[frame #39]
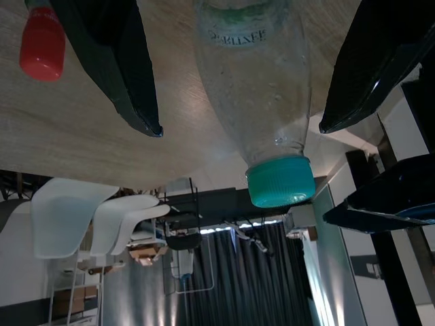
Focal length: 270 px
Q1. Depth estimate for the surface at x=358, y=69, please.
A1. 8.3 centimeters

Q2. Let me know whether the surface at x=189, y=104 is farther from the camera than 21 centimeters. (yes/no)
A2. yes

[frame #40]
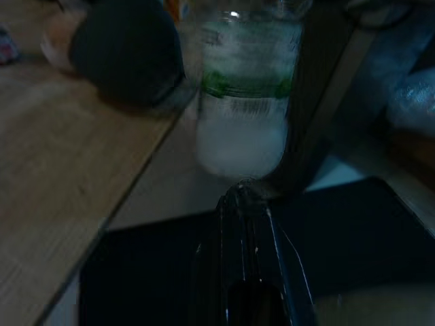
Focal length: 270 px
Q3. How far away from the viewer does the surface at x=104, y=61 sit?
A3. 22.7 centimeters

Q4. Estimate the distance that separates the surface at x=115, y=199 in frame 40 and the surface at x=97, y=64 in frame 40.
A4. 11.9 centimeters

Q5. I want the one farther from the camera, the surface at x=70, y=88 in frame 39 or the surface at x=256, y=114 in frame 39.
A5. the surface at x=70, y=88 in frame 39

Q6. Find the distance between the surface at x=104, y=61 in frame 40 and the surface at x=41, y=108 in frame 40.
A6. 7.9 centimeters

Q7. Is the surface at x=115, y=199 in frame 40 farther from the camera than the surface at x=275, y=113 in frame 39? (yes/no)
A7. yes

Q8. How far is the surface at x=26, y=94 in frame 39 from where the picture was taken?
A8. 33.6 centimeters

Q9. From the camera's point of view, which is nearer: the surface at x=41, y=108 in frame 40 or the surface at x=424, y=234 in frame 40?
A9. the surface at x=41, y=108 in frame 40

